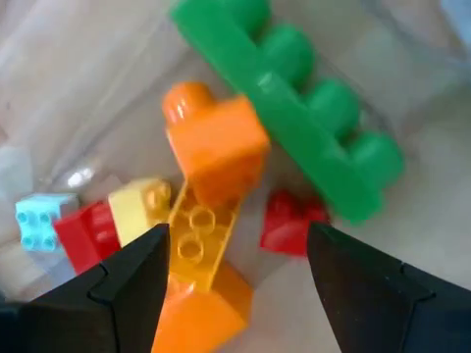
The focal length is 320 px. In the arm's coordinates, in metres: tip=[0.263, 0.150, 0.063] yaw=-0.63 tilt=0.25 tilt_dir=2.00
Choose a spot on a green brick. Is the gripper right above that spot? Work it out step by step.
Green brick: pixel (307, 109)
Where the gripper would land: (258, 182)
Offset right in the image ~ 0.023 m
Offset up in the image ~ 0.041 m
Image right, in the arm's axes = (cos(yaw), sin(yaw)) = (cos(-0.63), sin(-0.63)) = (0.808, -0.589)
Image up, in the arm's axes = (-sin(yaw), cos(yaw)) = (0.589, 0.808)
Move = offset right * image right + offset up * image up = 0.023 * (0.808, -0.589) + 0.041 * (0.589, 0.808) = (0.043, 0.020) m
New position = tip + move = (0.263, 0.150) + (0.043, 0.020) = (0.306, 0.170) m
Length of the move = sqrt(0.043**2 + 0.020**2) = 0.047 m
Lined up (within 0.02 m)? 0.047 >= 0.02, so no
